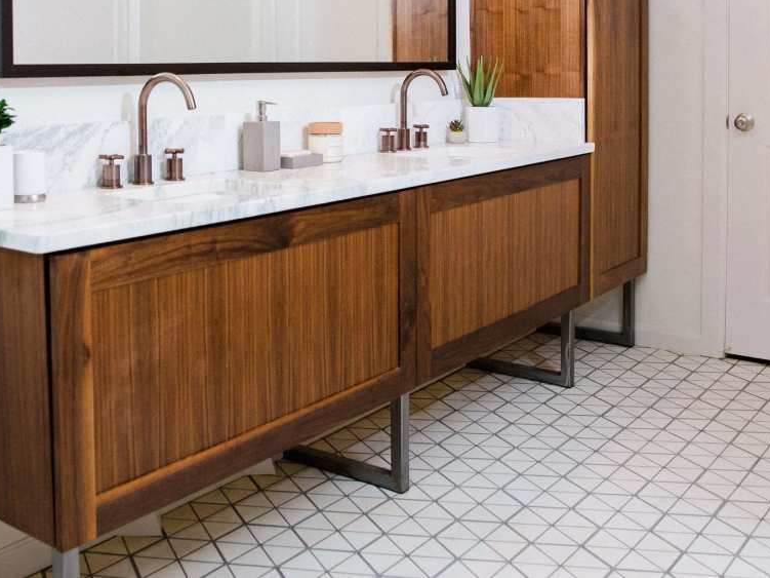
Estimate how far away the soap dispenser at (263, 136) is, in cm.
253.3
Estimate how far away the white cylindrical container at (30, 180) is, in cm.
195.3
